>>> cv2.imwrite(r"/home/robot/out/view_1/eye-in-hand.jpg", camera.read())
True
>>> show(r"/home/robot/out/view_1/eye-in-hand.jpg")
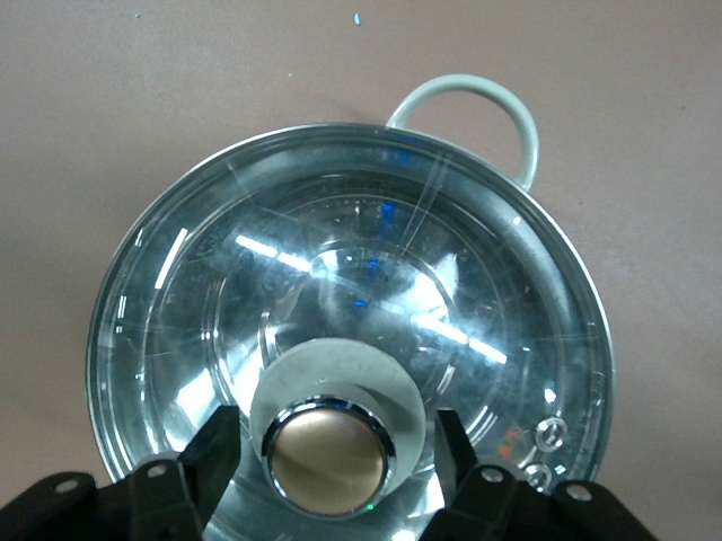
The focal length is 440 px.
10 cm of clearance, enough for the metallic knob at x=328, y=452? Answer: yep
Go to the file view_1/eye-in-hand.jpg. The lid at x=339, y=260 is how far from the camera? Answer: 24.6 cm
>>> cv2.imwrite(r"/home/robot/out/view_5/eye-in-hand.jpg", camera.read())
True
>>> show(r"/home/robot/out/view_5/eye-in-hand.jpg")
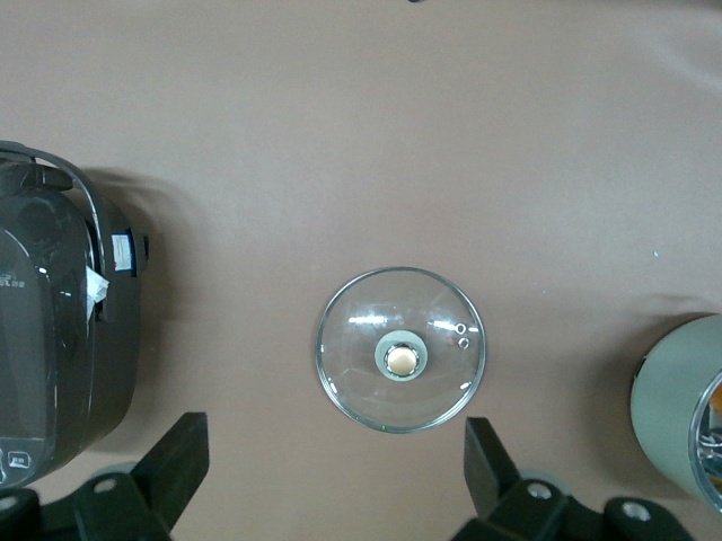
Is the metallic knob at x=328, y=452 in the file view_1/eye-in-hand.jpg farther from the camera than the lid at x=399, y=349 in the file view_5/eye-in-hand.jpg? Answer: nope
